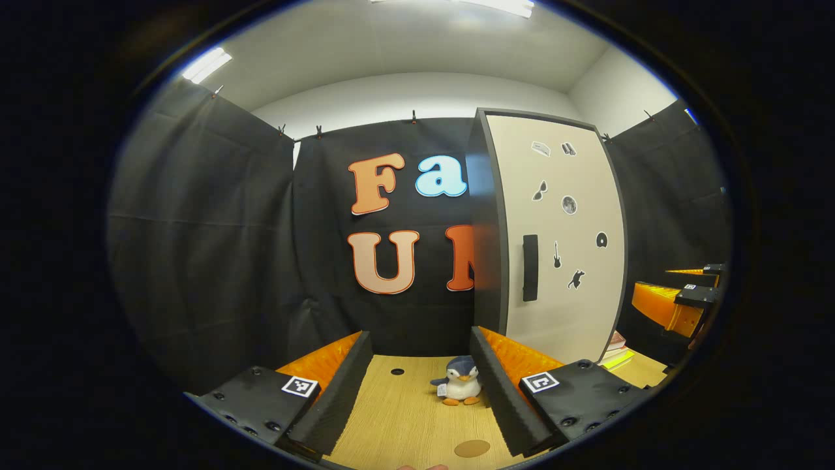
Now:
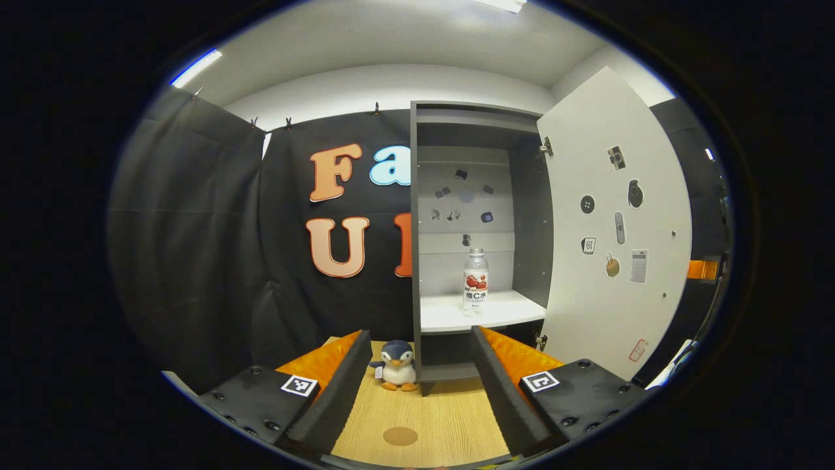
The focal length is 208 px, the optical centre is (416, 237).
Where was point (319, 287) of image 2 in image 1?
[363, 305]
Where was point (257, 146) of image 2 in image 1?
[287, 155]
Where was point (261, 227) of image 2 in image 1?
[297, 241]
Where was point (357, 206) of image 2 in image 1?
[404, 219]
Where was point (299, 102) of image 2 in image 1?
[331, 109]
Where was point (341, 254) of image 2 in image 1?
[388, 269]
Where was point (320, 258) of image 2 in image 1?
[364, 274]
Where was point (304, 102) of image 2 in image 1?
[337, 110]
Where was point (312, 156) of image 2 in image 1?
[350, 167]
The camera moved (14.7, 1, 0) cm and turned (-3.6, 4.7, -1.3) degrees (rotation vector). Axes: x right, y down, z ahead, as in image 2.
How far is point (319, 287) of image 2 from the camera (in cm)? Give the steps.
Match in image 1: (363, 305)
Lens distortion: too large to triangulate
Depth by eye: about 93.7 cm
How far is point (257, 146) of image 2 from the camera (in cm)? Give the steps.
Match in image 1: (287, 155)
Lens distortion: too large to triangulate
Depth by eye: about 87.7 cm
